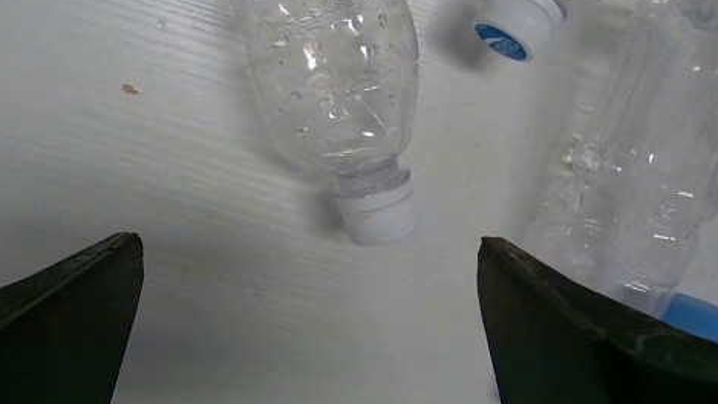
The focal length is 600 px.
From this vantage point, how far off is the white-capped bottle at (317, 8) (inches)? 8.0
